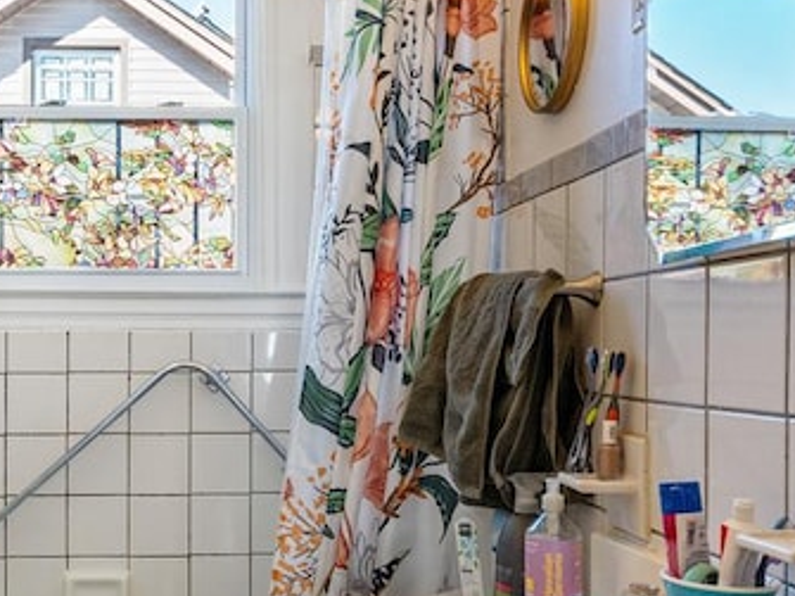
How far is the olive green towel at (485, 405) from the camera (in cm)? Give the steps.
Edges: (533, 272), (471, 506)
Actual span parallel to the image plane ≈ 34.3 cm
Span in the image = √((533 − 471)² + (506 − 272)²) = 242 px
Focal length ≈ 1180 px
Distance = focal length × actual span ÷ span in the image = 1180 × 34.3 ÷ 242 = 167.2 cm
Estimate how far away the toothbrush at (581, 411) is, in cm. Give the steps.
Edges: (593, 348), (576, 473)
Actual span parallel to the image plane ≈ 17.0 cm
Span in the image = √((593 − 576)² + (473 − 348)²) = 126 px
Distance = focal length × actual span ÷ span in the image = 1180 × 17.0 ÷ 126 = 159.2 cm
